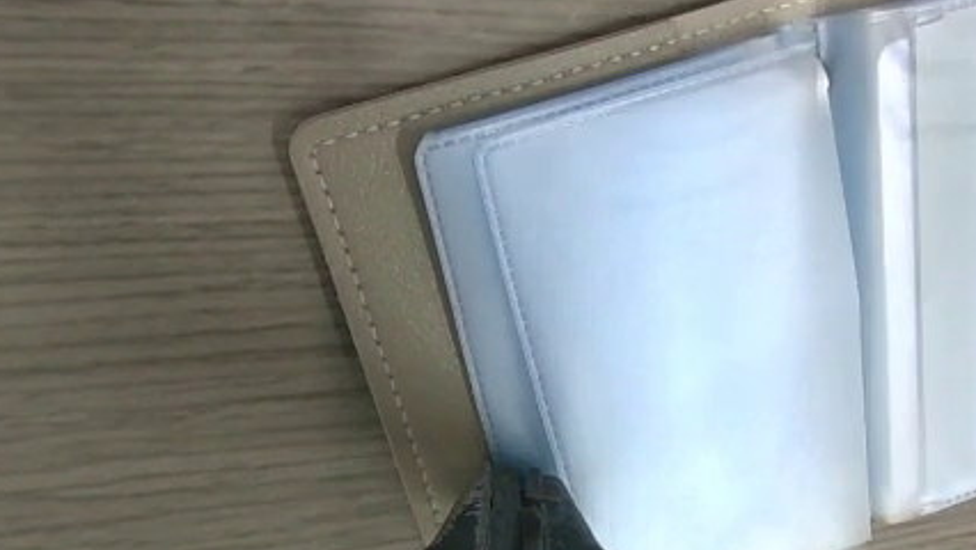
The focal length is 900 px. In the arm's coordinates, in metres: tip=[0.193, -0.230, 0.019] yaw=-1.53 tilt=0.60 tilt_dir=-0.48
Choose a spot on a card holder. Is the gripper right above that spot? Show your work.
Card holder: at (972, 90)
Where the gripper would land: (504, 472)
Error right in the image ≈ 0.072 m
Error up in the image ≈ 0.064 m
Image right, in the arm's axes = (cos(yaw), sin(yaw)) = (cos(-1.53), sin(-1.53)) = (0.041, -0.999)
Image up, in the arm's axes = (-sin(yaw), cos(yaw)) = (0.999, 0.041)
Move = error right · image right + error up · image up = 0.072 · (0.041, -0.999) + 0.064 · (0.999, 0.041) = (0.067, -0.069) m
Target = tip + move = (0.193, -0.230) + (0.067, -0.069) = (0.260, -0.299) m
Length of the move = √(0.067² + (-0.069)²) = 0.096 m
Lined up (within 0.02 m)? 0.096 ≥ 0.02, so no
